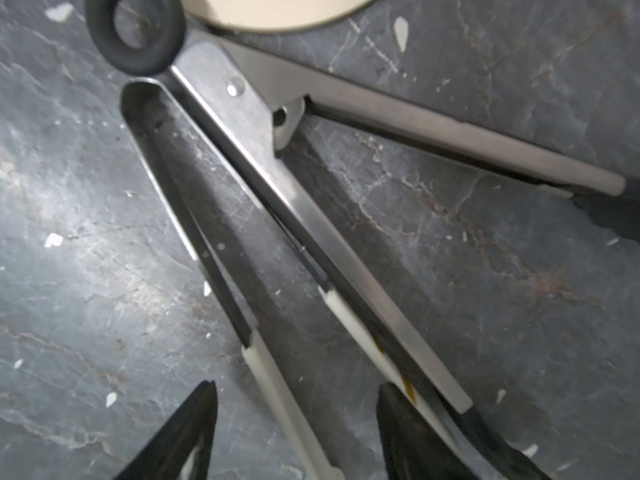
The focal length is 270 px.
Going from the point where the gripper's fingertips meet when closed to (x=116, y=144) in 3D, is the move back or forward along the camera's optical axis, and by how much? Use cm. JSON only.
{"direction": "back", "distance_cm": 1.7}

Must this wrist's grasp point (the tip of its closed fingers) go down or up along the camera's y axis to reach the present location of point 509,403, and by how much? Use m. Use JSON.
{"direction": "down", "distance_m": 0.027}

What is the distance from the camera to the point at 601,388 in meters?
0.158

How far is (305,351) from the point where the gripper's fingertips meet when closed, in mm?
17

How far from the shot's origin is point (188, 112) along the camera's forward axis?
0.242 feet

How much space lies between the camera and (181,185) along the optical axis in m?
0.085

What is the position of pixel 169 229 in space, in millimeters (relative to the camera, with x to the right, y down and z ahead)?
(-51, -3, 88)

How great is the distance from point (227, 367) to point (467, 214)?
0.112 metres

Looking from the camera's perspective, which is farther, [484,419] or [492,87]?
[484,419]

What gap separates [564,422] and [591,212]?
4.37 inches

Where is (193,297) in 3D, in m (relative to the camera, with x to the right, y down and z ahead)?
(-0.046, 0.019, 0.095)

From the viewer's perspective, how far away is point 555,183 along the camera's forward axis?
10.6cm

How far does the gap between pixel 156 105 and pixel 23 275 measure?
6.7cm

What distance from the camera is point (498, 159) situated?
0.306 ft

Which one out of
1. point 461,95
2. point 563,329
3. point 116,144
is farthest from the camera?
point 563,329

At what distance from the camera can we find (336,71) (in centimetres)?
8.8

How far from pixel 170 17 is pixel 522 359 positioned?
0.616 feet

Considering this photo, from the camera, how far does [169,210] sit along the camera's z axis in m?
0.084

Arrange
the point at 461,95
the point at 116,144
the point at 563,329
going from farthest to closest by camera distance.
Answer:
the point at 563,329 > the point at 461,95 > the point at 116,144

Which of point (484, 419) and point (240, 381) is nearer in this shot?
point (240, 381)

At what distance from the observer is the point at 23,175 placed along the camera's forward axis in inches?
2.92

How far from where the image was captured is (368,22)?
8.7cm

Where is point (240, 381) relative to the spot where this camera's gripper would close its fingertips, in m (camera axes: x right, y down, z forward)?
(-0.026, 0.003, 0.012)

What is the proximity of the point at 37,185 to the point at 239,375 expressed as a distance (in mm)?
90

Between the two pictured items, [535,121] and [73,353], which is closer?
[73,353]

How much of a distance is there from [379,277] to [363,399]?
54mm

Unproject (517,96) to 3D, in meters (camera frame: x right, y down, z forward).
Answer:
(0.073, -0.050, 0.105)
